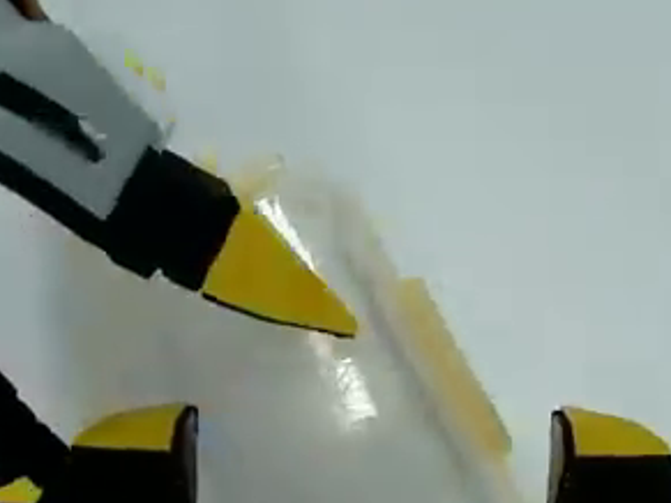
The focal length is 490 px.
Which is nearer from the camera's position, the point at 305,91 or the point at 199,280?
the point at 199,280

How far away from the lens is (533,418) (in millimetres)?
194

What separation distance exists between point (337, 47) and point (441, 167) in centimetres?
10.7

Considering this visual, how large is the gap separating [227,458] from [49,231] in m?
0.165

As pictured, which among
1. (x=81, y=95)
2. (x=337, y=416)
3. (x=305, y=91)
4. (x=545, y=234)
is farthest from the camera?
(x=305, y=91)

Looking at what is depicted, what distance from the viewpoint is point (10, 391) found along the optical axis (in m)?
0.110

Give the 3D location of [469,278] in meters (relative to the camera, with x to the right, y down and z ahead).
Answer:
(0.062, 0.013, 0.222)

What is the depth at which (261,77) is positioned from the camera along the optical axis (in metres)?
0.279

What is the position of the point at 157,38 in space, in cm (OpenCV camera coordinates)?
(-12.9, -14.6, 30.4)

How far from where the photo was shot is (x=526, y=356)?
0.205 metres

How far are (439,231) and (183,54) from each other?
20.4 cm

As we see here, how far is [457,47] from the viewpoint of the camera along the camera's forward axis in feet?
0.905

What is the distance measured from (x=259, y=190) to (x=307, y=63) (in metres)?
0.091

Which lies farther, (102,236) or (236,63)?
(236,63)

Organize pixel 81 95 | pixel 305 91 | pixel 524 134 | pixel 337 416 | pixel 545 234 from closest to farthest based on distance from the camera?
pixel 81 95 < pixel 337 416 < pixel 545 234 < pixel 524 134 < pixel 305 91

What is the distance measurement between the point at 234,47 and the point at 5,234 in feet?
0.633

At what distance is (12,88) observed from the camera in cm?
7.1

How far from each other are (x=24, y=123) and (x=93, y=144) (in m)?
0.015

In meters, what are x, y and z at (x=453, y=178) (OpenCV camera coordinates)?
(0.060, -0.037, 0.242)

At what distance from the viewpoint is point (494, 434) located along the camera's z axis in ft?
0.637

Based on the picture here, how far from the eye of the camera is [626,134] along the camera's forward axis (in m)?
0.242

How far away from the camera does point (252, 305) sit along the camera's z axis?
0.343 ft

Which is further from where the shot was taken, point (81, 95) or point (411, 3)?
point (411, 3)
